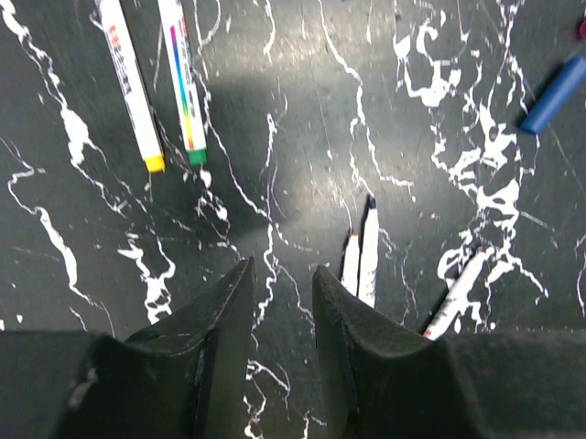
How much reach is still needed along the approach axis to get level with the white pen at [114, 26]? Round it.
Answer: 9 cm
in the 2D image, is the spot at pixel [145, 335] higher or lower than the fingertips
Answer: lower
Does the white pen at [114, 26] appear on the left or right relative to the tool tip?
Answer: left
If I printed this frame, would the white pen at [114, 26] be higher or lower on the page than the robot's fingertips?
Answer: higher
